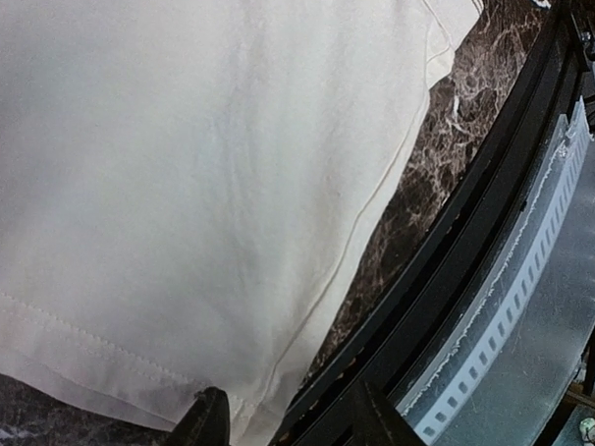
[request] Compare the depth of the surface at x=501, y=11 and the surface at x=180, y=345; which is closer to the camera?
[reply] the surface at x=180, y=345
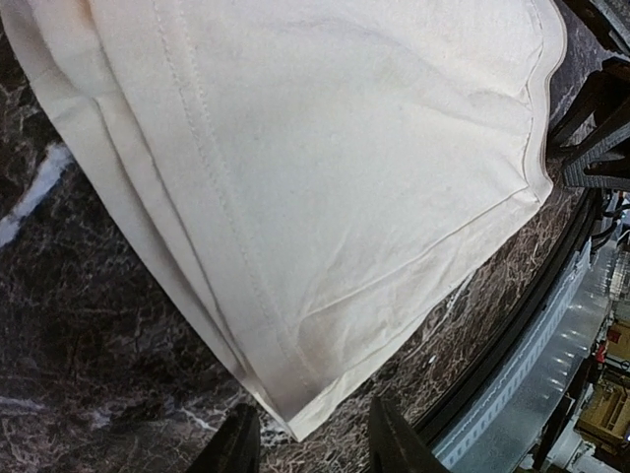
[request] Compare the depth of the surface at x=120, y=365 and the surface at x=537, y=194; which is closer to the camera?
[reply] the surface at x=120, y=365
